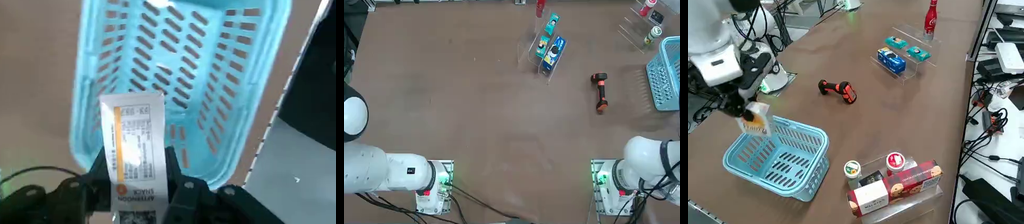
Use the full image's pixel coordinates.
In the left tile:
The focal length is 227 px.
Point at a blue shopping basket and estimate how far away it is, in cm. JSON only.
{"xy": [181, 60], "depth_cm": 45.3}
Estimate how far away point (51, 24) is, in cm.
44.3
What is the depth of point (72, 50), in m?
0.456
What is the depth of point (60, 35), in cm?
44.9
